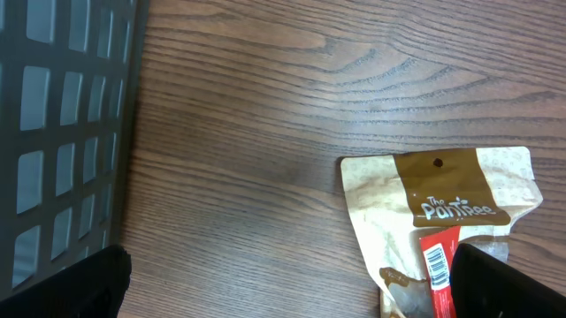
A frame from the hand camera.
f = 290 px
Distance from the claw tips to the tan snack pouch located at (419, 193) is estimated at 6.7 inches.
Only counting the approach direction, the dark grid-walled basket located at (72, 40) is forward of the fingertip plane by 3.0 inches.
The tool-frame vertical offset from the gripper line to the dark grid-walled basket located at (72, 40) comes out to 2.5 inches up.
The left-right offset of the dark grid-walled basket located at (72, 40) with respect to the end effector is 4.0 inches left.
